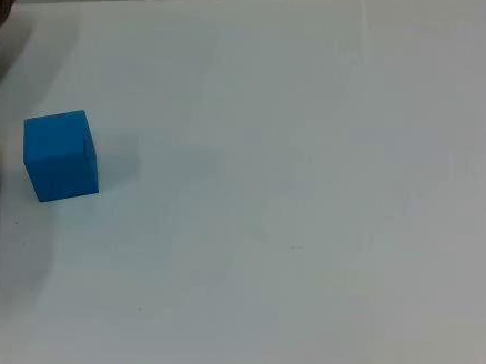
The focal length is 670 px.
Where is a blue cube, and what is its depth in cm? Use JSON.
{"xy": [62, 155], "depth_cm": 52.2}
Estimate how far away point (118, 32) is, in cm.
71.1
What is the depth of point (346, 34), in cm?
66.8
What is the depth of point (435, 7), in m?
0.682
